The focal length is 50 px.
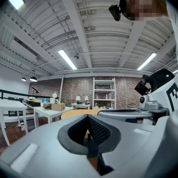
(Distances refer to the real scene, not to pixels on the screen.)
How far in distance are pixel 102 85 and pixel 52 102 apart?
2.463m

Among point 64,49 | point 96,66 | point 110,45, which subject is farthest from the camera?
point 96,66

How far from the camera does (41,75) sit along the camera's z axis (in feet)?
12.835

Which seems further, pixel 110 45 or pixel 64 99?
pixel 64 99

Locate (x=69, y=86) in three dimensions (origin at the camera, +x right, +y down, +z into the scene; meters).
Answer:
(-1.252, -0.166, 3.196)

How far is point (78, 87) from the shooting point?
308.3 centimetres

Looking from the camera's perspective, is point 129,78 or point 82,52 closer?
point 82,52

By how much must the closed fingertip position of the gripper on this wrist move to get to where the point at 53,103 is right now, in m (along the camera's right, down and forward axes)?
(-1.086, 0.388, 1.282)

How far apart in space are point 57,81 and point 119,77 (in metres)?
4.064

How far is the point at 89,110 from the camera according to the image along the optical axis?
1238mm

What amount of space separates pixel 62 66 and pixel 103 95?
3057 mm

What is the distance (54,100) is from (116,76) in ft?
10.562

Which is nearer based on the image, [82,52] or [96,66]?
[82,52]

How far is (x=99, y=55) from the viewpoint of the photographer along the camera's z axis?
2.137 m

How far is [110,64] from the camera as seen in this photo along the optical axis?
8.956 feet

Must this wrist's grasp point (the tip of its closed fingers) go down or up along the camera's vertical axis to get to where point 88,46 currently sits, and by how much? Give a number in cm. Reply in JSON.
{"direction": "up", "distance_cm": 152.9}

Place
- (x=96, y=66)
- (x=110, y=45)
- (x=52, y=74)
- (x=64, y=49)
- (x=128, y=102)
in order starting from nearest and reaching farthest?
(x=110, y=45) < (x=64, y=49) < (x=128, y=102) < (x=96, y=66) < (x=52, y=74)

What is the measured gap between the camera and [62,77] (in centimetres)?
323.7

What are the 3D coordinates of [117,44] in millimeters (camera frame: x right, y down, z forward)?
(1084, -1637, 1460)

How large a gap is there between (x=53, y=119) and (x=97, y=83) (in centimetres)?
278.7

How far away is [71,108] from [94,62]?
256.3 cm

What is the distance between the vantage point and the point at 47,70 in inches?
129.00

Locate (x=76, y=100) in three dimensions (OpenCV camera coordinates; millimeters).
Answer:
(-716, 682, 2954)

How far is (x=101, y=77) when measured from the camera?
2.978 meters

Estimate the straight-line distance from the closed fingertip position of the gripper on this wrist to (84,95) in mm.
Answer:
2863

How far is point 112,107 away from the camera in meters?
2.539

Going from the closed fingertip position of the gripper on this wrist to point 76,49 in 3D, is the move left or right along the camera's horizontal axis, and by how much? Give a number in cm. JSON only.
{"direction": "left", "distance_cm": 49.6}
